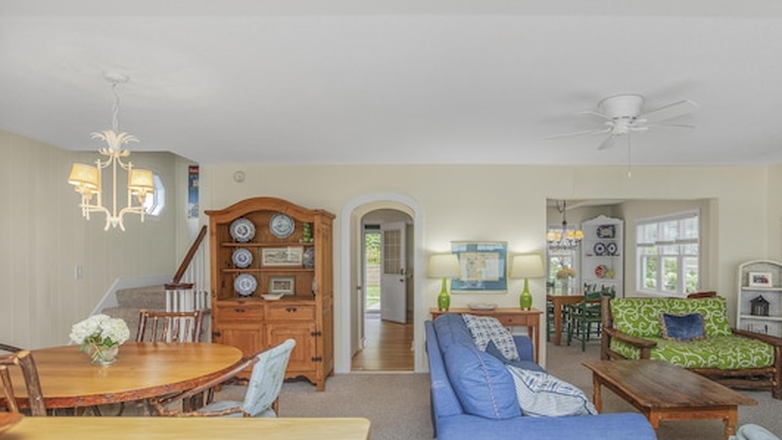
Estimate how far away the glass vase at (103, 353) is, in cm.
253.3
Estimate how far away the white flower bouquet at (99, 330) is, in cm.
252.0
